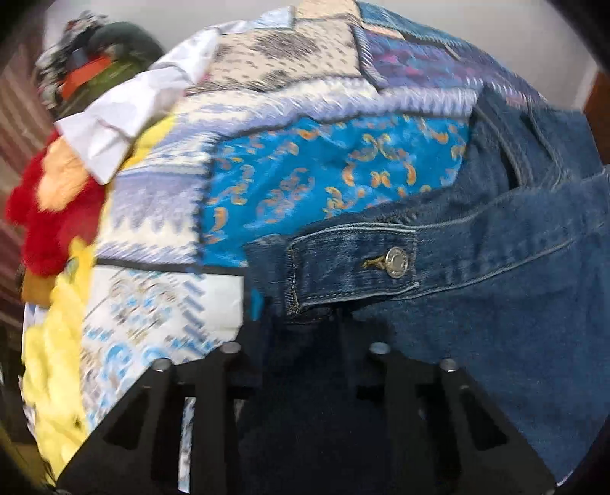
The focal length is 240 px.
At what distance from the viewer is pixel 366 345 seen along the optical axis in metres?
0.083

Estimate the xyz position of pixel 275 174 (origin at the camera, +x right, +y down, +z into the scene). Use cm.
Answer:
(-2.0, -4.8, 15.2)

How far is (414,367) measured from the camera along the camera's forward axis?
66 millimetres

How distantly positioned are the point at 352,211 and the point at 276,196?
0.051m

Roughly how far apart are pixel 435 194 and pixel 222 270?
152 millimetres

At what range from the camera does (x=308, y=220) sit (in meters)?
0.152

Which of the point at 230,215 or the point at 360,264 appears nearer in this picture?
the point at 360,264

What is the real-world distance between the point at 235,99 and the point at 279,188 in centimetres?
15.1

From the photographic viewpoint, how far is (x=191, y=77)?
0.294m

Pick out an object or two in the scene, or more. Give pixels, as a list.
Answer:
- denim jacket (496, 289)
- plush toy (50, 213)

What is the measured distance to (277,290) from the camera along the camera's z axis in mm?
126

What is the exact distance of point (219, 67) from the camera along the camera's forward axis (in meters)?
0.263

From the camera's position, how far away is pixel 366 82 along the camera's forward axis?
7.99 inches

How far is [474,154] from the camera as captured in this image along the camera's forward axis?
0.125m

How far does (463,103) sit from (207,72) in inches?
13.86

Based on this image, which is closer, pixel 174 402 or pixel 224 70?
pixel 174 402

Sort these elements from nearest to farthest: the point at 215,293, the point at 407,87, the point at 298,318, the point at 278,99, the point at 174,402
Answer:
1. the point at 174,402
2. the point at 298,318
3. the point at 215,293
4. the point at 407,87
5. the point at 278,99

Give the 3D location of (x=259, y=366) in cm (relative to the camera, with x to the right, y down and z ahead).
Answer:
(-1.6, 4.2, 7.3)
